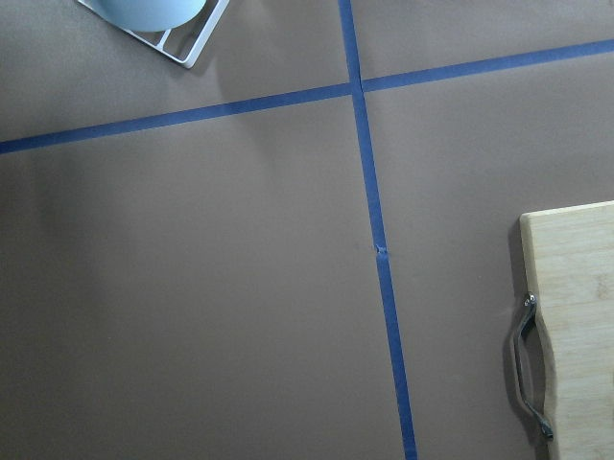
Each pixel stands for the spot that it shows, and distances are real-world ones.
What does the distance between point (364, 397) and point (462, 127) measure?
232 mm

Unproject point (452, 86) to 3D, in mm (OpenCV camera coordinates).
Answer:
(115, -116, 355)

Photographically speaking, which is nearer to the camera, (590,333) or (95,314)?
(590,333)

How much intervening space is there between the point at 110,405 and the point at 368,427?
8.53 inches

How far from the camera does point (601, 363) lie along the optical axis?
339 mm

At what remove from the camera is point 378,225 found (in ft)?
1.185

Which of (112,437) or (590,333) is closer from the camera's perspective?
(590,333)

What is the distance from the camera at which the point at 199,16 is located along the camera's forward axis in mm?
362

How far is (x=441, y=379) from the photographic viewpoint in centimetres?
36.1

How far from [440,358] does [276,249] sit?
0.524 feet

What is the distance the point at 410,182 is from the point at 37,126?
313 mm

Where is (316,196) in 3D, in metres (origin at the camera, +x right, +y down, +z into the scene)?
(0.007, -0.029, 0.363)

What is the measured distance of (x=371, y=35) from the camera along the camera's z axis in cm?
35.8

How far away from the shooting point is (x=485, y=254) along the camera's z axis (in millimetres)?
357

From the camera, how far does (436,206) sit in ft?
1.175

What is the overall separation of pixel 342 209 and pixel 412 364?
5.45 inches

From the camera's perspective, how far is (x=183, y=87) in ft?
1.202

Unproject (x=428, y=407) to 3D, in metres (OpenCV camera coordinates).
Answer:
(0.098, 0.142, 0.362)

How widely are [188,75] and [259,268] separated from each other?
169mm

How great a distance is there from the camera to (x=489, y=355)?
0.359m
